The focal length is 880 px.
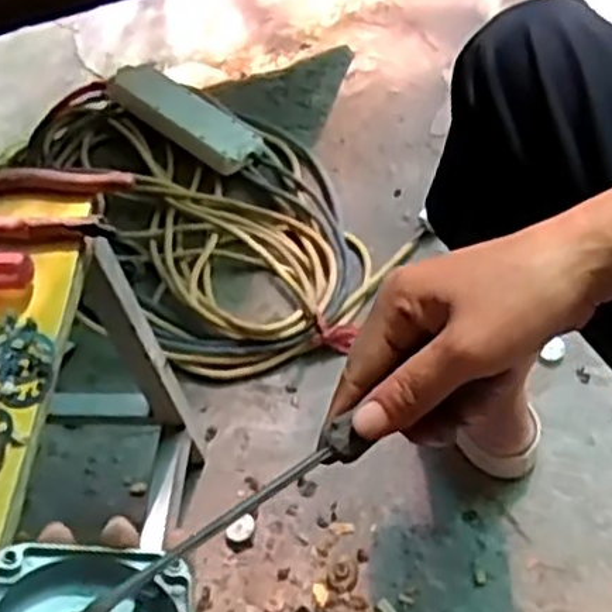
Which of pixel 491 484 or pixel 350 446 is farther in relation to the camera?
pixel 491 484

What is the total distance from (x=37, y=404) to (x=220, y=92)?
784mm

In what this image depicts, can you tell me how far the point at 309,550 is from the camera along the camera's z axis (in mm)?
892

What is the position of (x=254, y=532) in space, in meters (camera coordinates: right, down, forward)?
(-0.050, 0.231, 0.923)

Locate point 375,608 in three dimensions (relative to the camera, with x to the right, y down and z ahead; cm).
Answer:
(7.0, 29.2, 86.5)

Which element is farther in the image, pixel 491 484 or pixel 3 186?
pixel 491 484

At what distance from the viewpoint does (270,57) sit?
4.291 feet

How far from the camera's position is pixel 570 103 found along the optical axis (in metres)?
0.549

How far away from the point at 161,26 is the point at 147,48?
0.136ft

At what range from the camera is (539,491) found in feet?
2.944

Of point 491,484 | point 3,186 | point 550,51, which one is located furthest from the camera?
point 491,484

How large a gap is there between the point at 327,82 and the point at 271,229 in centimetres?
27.1

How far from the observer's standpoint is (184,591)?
39.3 centimetres

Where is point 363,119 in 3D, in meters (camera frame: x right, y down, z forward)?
(0.080, -0.257, 1.195)

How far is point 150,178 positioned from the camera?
114.4 cm

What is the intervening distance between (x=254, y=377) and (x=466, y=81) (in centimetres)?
52.8

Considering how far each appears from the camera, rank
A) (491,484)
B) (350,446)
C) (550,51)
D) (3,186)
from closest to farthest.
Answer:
(350,446), (550,51), (3,186), (491,484)

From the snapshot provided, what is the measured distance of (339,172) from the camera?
116.2cm

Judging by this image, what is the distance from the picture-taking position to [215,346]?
1029mm

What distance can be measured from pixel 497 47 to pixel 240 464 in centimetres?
56.7

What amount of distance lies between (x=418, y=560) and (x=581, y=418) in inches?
9.08

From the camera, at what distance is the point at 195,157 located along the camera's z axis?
116.6 cm

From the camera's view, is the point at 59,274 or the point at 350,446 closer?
the point at 350,446
